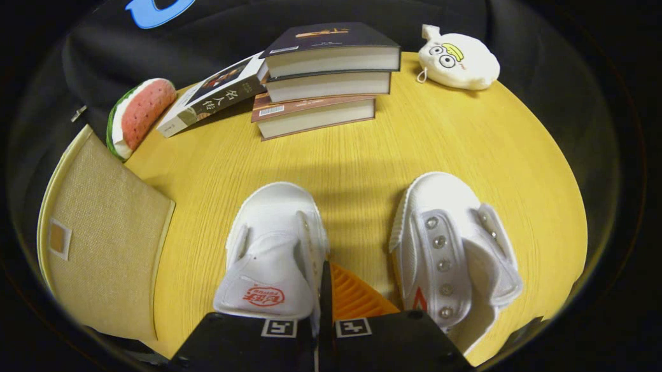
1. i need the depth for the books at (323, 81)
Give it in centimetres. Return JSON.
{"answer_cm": 22.6}
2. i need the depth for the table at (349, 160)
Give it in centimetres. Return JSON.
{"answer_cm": 23.4}
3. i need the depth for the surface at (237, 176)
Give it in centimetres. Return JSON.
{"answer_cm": 24.4}
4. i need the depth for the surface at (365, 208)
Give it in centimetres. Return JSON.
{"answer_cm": 19.7}
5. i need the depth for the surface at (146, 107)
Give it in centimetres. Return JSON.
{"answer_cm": 33.4}
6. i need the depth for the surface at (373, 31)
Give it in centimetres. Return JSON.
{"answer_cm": 23.5}
